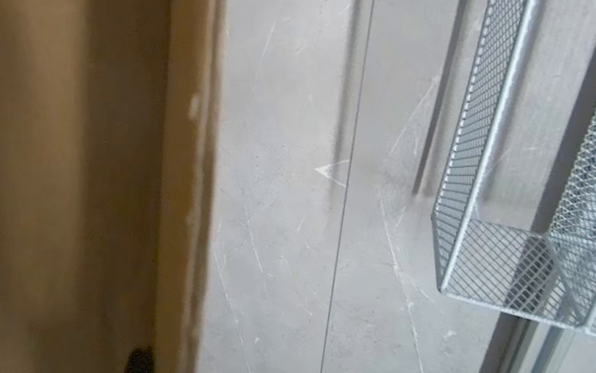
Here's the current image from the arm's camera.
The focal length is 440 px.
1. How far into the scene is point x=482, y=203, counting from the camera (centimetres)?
Point x=482, y=203 sits about 48.8 centimetres away.
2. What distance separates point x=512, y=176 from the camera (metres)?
It's 0.473 metres away.
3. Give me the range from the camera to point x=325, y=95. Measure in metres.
Close to 0.443 metres.
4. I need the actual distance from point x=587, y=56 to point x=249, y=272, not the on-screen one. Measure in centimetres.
Roughly 37.1 centimetres.
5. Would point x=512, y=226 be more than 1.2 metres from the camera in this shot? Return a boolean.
false
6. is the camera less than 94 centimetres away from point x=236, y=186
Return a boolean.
true
